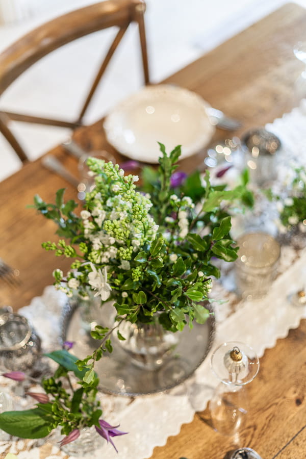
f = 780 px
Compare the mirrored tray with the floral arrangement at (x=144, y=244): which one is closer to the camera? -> floral arrangement
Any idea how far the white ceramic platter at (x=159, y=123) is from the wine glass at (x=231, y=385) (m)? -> 0.74
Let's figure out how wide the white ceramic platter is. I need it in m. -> 0.25
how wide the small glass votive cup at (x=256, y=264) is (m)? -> 0.08
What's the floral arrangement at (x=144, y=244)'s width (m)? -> 0.33
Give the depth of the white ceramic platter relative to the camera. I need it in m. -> 1.87
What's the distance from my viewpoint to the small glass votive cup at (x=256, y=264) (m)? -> 1.54
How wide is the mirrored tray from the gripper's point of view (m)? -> 0.25
